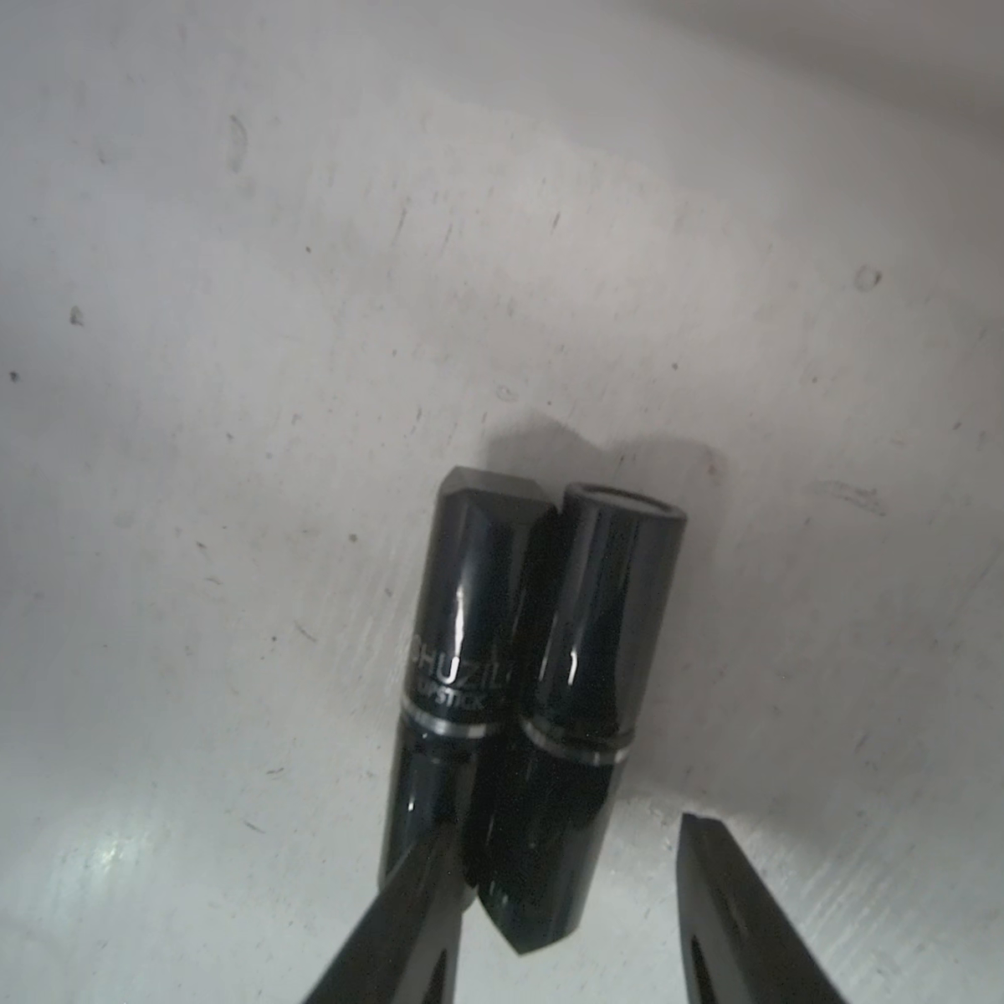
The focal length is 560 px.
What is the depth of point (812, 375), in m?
0.093
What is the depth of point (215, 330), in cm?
10.9
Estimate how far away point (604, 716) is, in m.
0.093
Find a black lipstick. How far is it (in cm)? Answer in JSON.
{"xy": [618, 528], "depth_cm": 8.8}
